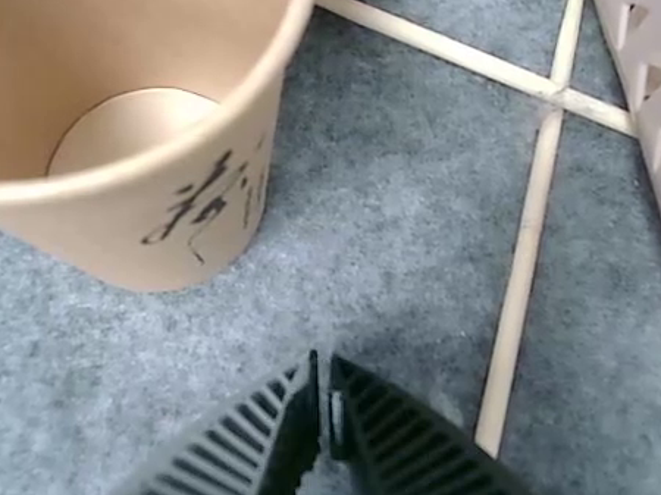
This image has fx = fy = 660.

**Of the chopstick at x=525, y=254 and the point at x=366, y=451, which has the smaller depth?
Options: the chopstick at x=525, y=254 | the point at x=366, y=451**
the point at x=366, y=451

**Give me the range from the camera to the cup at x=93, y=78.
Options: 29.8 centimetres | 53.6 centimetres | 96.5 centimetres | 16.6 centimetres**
16.6 centimetres

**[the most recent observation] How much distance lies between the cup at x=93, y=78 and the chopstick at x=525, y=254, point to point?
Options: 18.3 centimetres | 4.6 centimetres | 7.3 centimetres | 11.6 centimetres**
11.6 centimetres

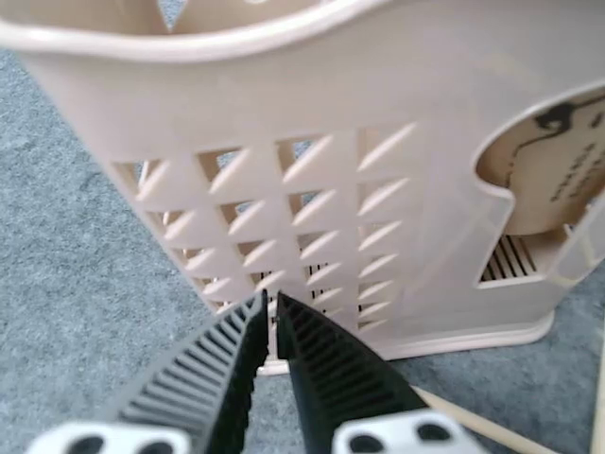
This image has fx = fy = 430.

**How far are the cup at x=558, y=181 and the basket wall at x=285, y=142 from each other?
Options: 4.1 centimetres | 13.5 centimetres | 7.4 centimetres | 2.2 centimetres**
7.4 centimetres

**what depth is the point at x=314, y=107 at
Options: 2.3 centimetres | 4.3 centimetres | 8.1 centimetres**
8.1 centimetres

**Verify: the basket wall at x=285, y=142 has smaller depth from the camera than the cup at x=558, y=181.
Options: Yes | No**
Yes

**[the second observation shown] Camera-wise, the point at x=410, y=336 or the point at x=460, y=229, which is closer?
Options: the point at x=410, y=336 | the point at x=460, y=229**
the point at x=460, y=229

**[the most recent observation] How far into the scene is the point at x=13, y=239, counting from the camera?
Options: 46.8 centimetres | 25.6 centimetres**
25.6 centimetres

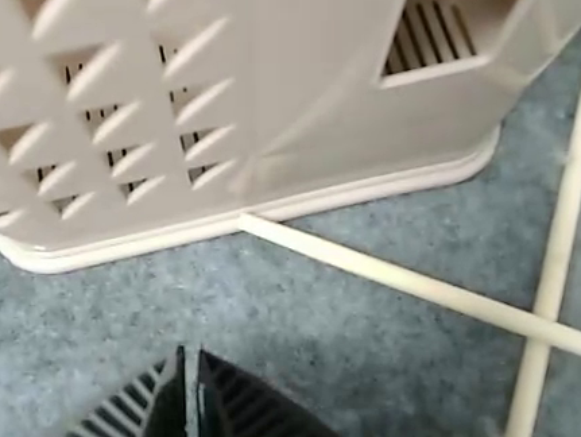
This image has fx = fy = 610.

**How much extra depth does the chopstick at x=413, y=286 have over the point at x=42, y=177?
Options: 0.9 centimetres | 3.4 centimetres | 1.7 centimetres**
3.4 centimetres

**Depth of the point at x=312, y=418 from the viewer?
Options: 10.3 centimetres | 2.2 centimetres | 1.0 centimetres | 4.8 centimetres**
10.3 centimetres

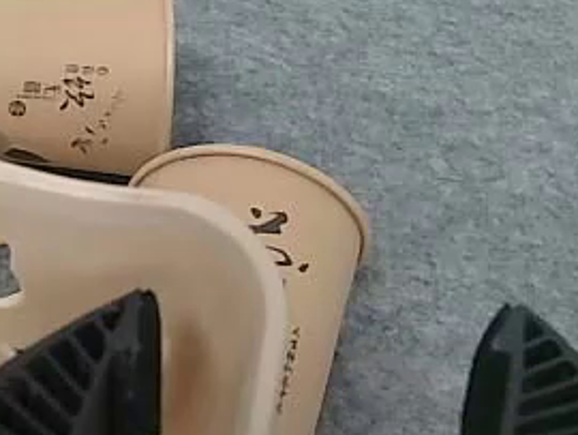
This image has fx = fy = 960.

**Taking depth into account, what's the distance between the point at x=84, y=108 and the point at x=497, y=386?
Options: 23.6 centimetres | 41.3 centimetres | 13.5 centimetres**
23.6 centimetres

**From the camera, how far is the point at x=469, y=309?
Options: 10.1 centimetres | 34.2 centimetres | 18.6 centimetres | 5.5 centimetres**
34.2 centimetres

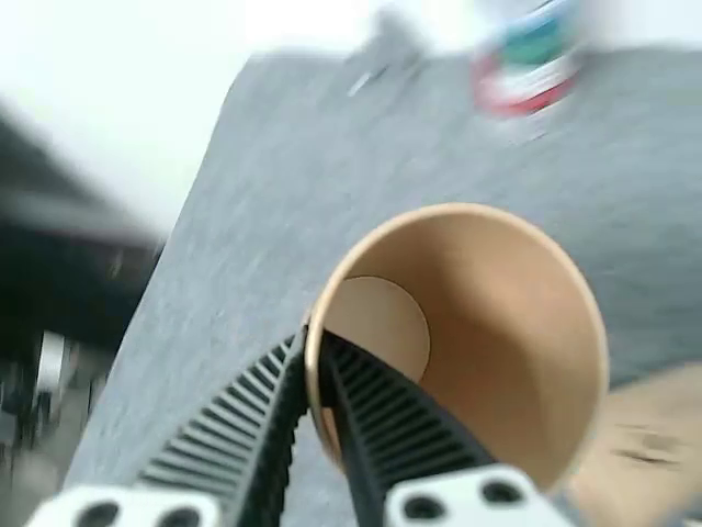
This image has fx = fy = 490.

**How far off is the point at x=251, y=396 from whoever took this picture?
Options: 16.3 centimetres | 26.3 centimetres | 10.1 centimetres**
10.1 centimetres

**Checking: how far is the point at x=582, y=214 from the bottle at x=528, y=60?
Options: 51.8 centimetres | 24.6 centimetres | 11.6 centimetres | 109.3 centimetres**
11.6 centimetres

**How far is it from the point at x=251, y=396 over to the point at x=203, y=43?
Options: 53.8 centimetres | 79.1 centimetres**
53.8 centimetres

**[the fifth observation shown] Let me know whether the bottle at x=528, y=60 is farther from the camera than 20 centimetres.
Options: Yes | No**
Yes

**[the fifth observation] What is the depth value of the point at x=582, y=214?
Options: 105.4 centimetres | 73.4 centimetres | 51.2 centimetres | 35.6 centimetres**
35.6 centimetres

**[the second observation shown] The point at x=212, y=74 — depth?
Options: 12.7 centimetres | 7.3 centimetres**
7.3 centimetres

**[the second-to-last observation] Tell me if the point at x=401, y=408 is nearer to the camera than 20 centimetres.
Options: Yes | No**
No

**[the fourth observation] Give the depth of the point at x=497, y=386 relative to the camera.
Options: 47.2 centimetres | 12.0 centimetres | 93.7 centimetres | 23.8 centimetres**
12.0 centimetres

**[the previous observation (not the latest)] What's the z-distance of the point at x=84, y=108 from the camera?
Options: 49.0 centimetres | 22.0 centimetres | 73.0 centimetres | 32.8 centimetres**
32.8 centimetres

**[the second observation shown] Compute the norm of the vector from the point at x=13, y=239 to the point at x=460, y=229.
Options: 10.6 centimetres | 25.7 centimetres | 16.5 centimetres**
25.7 centimetres

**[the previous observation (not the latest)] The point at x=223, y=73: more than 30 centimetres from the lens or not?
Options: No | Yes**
Yes

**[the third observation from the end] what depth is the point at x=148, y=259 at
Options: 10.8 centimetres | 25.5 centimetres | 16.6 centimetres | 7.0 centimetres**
16.6 centimetres

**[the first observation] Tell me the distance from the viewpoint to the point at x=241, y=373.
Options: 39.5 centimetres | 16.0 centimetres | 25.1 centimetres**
16.0 centimetres

